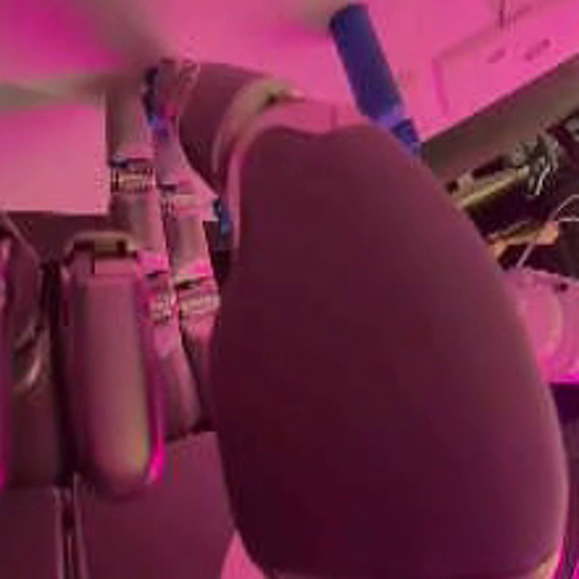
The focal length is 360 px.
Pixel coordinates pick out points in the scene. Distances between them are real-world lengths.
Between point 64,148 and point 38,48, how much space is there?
61mm

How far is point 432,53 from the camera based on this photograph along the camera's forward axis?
0.589 ft

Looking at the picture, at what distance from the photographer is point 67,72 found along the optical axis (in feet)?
0.319

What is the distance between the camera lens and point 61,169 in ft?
0.497

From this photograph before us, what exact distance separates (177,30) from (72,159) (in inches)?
3.33

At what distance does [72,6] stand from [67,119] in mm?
53

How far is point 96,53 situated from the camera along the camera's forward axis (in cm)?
9.6

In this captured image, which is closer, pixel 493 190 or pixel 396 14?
pixel 396 14

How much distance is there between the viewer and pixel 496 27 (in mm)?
167

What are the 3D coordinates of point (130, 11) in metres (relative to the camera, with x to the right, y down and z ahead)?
(-0.049, -0.068, 0.087)

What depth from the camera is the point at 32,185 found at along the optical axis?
15.1 cm

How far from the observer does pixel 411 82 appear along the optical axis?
8.03 inches

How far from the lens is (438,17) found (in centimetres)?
14.9

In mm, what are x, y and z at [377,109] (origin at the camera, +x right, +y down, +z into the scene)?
(30, -47, 110)

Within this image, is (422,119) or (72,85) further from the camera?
(422,119)

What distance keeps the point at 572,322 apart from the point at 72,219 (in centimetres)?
52.2

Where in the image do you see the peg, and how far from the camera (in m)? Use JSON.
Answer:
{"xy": [369, 69], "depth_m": 0.111}
